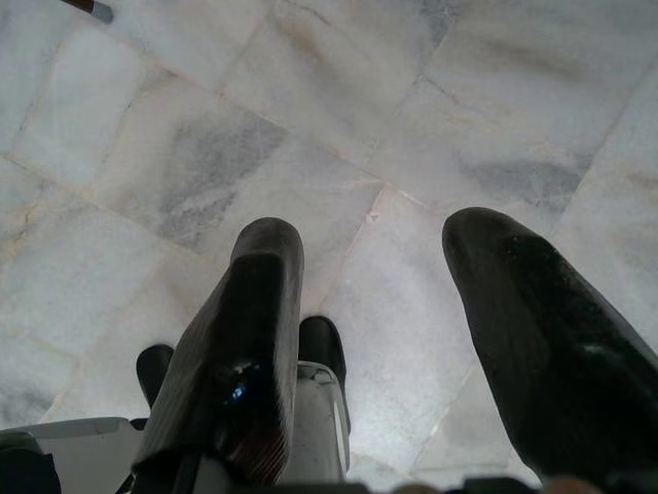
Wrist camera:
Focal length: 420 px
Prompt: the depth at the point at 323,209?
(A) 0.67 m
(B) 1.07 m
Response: A

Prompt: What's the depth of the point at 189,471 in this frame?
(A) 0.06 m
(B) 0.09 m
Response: B

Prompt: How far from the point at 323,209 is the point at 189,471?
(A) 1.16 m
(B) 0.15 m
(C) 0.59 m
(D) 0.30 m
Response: C

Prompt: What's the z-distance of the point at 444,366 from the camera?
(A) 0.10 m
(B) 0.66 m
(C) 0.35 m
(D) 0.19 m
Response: B

